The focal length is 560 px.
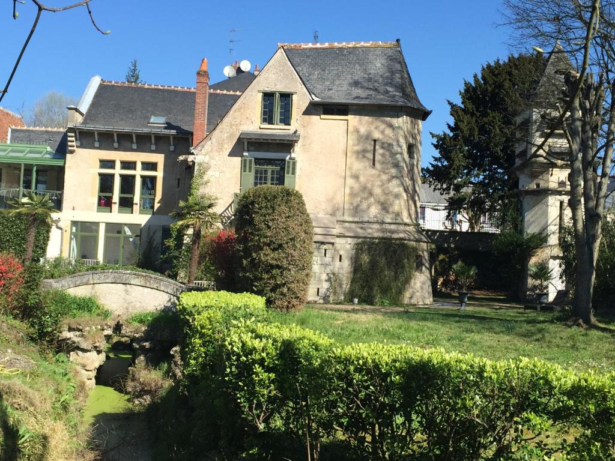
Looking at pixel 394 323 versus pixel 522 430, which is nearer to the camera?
pixel 522 430

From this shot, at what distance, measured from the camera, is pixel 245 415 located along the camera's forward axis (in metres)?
6.84

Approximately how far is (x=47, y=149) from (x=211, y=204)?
38.5 feet

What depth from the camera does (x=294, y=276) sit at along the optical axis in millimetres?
15164

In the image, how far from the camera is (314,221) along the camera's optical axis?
22.5 metres

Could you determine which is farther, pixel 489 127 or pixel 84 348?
pixel 489 127

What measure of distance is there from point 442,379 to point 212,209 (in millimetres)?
18579

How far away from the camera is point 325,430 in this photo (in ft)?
20.5

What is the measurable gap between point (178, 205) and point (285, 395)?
804 inches

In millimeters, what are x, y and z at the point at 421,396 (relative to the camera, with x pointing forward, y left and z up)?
(5324, -1076, -1570)

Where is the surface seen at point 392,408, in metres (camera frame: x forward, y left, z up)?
(5.54, -0.84, -1.75)

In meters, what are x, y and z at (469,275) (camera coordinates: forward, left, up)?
(22.22, -6.41, -1.77)

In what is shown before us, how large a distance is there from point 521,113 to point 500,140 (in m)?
4.12

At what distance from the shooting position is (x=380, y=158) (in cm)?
2295

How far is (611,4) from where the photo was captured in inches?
545

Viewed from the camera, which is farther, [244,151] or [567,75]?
[244,151]

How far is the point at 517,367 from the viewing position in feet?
16.9

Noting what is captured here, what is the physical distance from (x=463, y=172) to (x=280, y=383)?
932 inches

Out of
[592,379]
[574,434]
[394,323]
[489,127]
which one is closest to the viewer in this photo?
[592,379]

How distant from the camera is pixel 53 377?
12.8 metres

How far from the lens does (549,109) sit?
18812 mm

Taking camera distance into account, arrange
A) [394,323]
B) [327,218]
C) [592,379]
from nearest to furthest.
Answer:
[592,379]
[394,323]
[327,218]

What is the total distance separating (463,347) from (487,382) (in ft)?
21.0
